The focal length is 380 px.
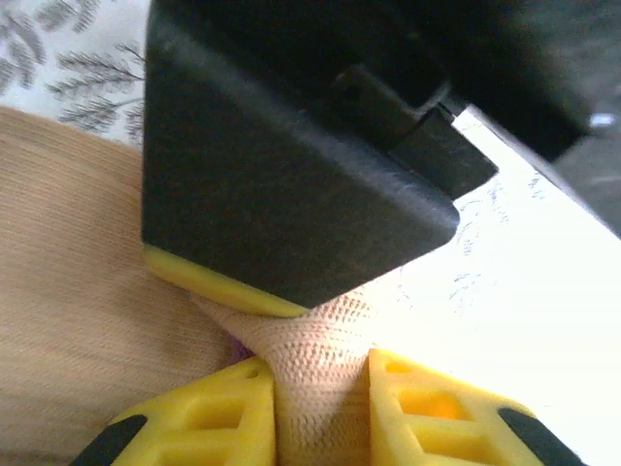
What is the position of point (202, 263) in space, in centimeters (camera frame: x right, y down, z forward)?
(-2.0, 0.5, 6.8)

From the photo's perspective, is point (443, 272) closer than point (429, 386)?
No

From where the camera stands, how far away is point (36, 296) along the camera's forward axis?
91 millimetres

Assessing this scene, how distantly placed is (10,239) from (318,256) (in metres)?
0.08

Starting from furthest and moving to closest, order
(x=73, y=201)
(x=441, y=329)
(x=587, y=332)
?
(x=587, y=332) > (x=441, y=329) > (x=73, y=201)

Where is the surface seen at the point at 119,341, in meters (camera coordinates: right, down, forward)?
(-0.049, 0.027, 0.095)

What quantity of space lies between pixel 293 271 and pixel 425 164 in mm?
31

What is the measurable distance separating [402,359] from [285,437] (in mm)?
29

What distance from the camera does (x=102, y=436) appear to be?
6.0cm

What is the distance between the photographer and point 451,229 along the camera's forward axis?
0.225ft

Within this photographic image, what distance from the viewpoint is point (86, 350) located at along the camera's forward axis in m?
0.09

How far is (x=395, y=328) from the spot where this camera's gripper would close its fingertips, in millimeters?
55

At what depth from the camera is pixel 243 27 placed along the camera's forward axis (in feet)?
0.16

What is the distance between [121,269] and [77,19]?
0.276ft

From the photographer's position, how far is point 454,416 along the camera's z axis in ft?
0.23

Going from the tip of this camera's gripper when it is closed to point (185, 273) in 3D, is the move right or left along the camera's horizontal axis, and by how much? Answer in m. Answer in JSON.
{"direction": "left", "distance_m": 0.025}

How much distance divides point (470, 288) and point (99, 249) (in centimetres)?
14.1

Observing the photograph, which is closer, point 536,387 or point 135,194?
point 135,194

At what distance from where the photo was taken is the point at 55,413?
8.8 cm

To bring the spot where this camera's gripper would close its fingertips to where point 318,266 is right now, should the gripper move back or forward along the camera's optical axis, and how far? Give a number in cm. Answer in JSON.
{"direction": "back", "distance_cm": 2.2}

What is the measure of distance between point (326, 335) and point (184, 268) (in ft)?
0.11

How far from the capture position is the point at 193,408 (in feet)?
0.24

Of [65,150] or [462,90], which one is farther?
[65,150]

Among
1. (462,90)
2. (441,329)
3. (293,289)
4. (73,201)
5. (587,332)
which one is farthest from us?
(587,332)

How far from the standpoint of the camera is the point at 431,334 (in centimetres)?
14.7

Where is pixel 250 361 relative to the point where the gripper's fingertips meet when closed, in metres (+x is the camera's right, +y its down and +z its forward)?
(-0.016, -0.005, -0.008)

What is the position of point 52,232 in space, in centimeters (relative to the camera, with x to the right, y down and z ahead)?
(-6.6, 0.0, 9.4)
